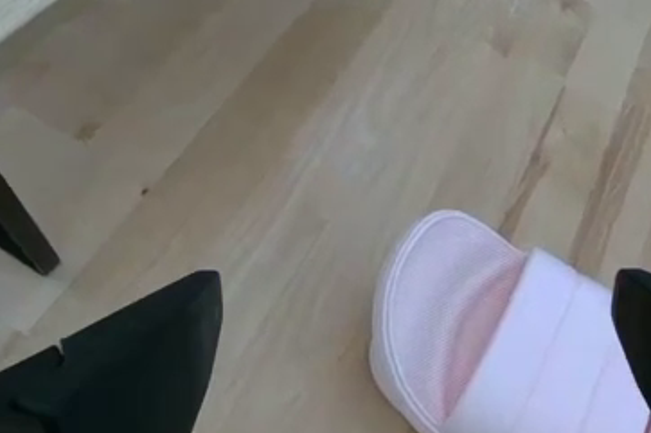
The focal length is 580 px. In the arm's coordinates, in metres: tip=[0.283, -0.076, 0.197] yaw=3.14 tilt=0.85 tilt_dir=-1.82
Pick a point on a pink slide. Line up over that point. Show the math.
Pink slide: at (513, 365)
Spot straight below the gripper: (280, 418)
Error right in the picture ≈ 0.084 m
Error up in the picture ≈ 0.014 m
Picture right, in the arm's axes = (cos(yaw), sin(yaw)) = (cos(3.14), sin(3.14)) = (-1.000, 0.002)
Picture up, in the arm's axes = (-sin(yaw), cos(yaw)) = (-0.002, -1.000)
Move = error right × picture right + error up × picture up = 0.084 × (-1.000, 0.002) + 0.014 × (-0.002, -1.000) = (-0.084, -0.014) m
Goal = tip + move = (0.283, -0.076) + (-0.084, -0.014) = (0.199, -0.090) m
Length of the move = √((-0.084)² + (-0.014)²) = 0.085 m
Already lined up (within 0.02 m)? 0.085 ≥ 0.02, so no
